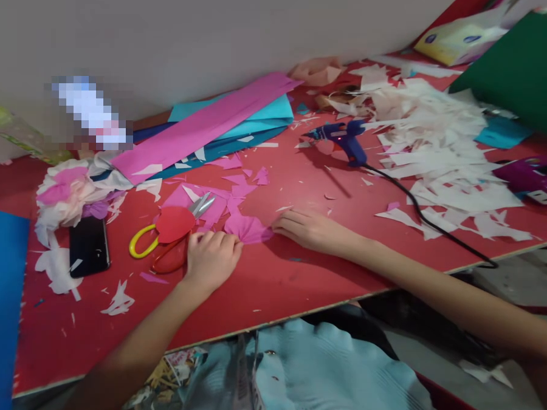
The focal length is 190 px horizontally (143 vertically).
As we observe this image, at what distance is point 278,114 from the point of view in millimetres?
454

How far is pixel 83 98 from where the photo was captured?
0.30m

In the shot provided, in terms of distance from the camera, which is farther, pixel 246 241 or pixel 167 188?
pixel 167 188

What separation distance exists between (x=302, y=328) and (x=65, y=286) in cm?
42.5

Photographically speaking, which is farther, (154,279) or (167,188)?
(167,188)

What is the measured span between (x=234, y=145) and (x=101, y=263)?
422 mm

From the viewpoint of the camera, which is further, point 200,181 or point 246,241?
point 200,181

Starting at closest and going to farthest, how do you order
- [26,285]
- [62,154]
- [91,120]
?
[26,285] < [91,120] < [62,154]

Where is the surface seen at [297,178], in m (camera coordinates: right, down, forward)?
(0.042, -0.068, 0.410)

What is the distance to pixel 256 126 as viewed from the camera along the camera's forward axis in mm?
449

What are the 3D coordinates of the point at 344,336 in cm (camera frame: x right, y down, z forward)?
(10.9, 28.3, 34.6)

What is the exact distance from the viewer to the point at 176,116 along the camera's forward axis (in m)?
0.43

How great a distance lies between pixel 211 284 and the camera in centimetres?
24.5

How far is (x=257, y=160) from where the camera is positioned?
1.381 ft

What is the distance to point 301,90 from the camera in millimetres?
562

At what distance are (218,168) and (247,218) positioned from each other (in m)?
0.17

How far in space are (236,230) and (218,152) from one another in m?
0.24

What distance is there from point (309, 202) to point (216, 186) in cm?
18.1

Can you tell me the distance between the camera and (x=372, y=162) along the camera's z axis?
458 mm

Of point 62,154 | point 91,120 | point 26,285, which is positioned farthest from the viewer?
point 62,154

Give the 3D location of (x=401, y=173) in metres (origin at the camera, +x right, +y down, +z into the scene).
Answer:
(0.219, -0.074, 0.439)

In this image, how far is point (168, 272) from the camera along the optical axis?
0.28 m

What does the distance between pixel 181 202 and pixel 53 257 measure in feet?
0.93
